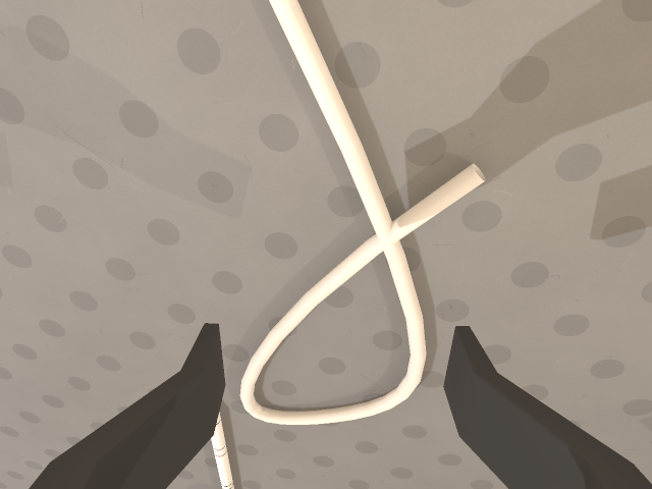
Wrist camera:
Q1. How much more remote from the camera is the pen at 222,455 than the surface at 417,282, in mm? A rough figure will do. Answer in JSON.
A1. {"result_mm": 97}

Q2. Between the surface at 451,211 and the surface at 30,211, which is at greater depth? Answer in JSON.
A2. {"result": "surface at 30,211"}

Q3. Report the depth value at the surface at 582,360. (in mm) A rough figure will do. Answer in JSON.
A3. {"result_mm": 199}

Q4. How far does the camera sit from the surface at 535,291, in mm? A rough figure will do. Answer in JSON.
A4. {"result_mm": 179}

Q5. Tell me how far into the scene the surface at 304,252 sits, measured from the camera. (in mm) A rough figure will do. Answer in JSON.
A5. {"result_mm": 182}

Q6. Checking: how far is the surface at 350,282 from my camera right now, in mm? A rough figure will do. Answer in JSON.
A6. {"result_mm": 189}

Q7. Could you work out the distance between the surface at 582,360 and the pen at 222,455, in mm? A rough figure will do. Answer in JSON.
A7. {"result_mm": 206}

